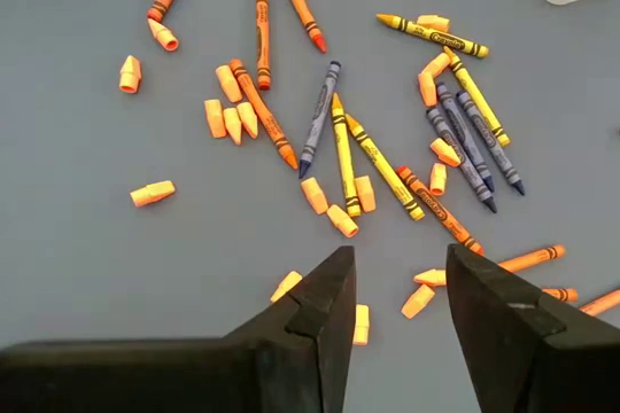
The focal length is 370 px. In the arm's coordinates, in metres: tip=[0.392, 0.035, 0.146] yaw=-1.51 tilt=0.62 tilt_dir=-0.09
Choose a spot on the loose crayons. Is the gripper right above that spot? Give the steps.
Loose crayons: pixel (345, 150)
Where the gripper would land: (356, 286)
Gap right in the picture ≈ -0.010 m
Gap up in the picture ≈ 0.093 m
Picture right, in the arm's axes = (cos(yaw), sin(yaw)) = (cos(-1.51), sin(-1.51)) = (0.061, -0.998)
Picture up, in the arm's axes = (-sin(yaw), cos(yaw)) = (0.998, 0.061)
Move = gap right × picture right + gap up × picture up = -0.010 × (0.061, -0.998) + 0.093 × (0.998, 0.061) = (0.092, 0.016) m
Goal = tip + move = (0.392, 0.035) + (0.092, 0.016) = (0.484, 0.051) m
Distance to move = √(0.092² + 0.016²) = 0.093 m
Lined up (within 0.02 m)? 0.093 ≥ 0.02, so no
